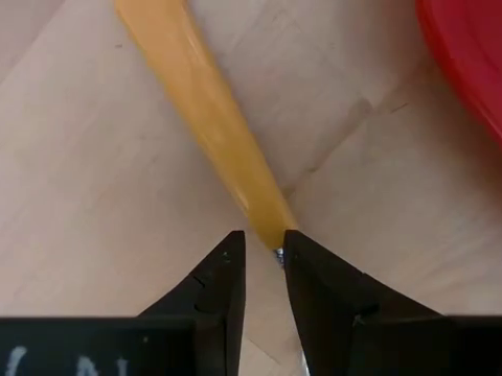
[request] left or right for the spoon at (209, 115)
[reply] left
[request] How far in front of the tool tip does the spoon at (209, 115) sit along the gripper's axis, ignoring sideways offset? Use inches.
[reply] 0.3 in
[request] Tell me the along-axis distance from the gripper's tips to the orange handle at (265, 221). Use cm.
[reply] 0.6 cm
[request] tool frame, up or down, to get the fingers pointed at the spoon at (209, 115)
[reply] up
